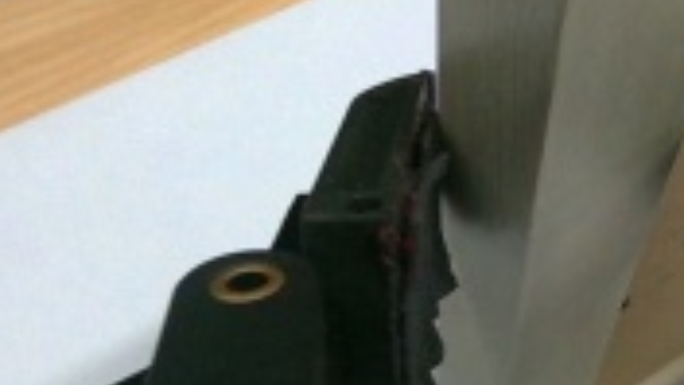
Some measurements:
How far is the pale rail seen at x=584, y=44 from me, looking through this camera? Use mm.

About 73 mm.

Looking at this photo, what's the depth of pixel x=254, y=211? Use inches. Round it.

About 11 in.

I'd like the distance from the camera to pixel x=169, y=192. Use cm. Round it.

About 28 cm.

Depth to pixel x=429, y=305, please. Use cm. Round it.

About 9 cm.

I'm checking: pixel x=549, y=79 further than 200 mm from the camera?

No.

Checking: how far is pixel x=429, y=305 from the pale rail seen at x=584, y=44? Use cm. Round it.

About 3 cm.

